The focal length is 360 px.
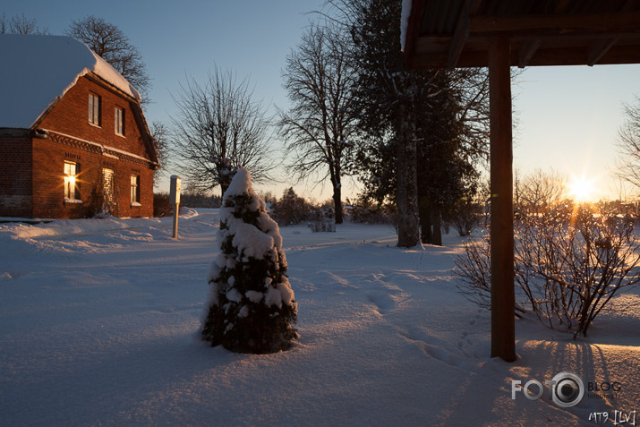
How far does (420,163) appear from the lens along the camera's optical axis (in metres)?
13.9

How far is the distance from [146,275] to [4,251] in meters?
5.10

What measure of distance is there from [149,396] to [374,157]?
42.3 feet

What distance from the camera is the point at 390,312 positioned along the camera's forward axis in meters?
4.69

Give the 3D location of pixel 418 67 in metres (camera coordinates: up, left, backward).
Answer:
(1.69, -1.14, -4.13)

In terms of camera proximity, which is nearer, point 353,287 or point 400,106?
point 353,287

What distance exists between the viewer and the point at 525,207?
515 centimetres

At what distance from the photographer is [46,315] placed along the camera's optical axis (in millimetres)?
4371

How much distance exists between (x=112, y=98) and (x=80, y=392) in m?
18.1

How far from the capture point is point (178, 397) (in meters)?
2.45

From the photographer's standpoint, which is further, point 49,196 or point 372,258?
point 49,196

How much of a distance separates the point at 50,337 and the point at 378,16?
1202 cm

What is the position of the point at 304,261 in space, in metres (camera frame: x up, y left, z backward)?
(-1.27, 0.40, -9.41)

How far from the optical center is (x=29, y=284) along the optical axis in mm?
6211

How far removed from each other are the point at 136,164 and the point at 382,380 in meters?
20.1

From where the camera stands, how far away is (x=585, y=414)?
2.39 metres

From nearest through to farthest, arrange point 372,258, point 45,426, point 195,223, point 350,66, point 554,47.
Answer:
point 45,426 < point 554,47 < point 372,258 < point 350,66 < point 195,223

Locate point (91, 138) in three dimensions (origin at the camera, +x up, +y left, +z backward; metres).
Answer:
(3.26, 9.90, -15.50)

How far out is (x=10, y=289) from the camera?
5.86 metres

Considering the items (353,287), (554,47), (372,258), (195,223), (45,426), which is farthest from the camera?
(195,223)

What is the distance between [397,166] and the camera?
11.9m

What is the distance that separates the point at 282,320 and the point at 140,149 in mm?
19893

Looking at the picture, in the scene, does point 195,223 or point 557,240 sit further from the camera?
point 195,223
